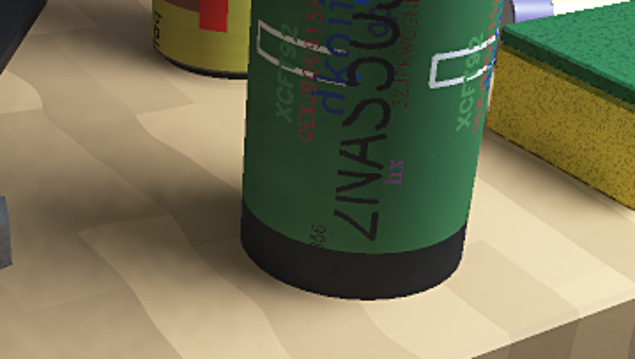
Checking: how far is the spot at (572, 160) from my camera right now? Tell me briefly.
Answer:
37.8 cm, roughly.
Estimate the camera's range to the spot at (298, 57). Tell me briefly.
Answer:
I'd estimate 28.0 cm.
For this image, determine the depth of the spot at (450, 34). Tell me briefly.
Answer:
27.5 cm from the camera.
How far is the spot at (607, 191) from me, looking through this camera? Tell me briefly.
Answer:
Around 36.8 cm.
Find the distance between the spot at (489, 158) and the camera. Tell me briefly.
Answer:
That's 39.0 cm.
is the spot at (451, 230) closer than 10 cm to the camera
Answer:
No.
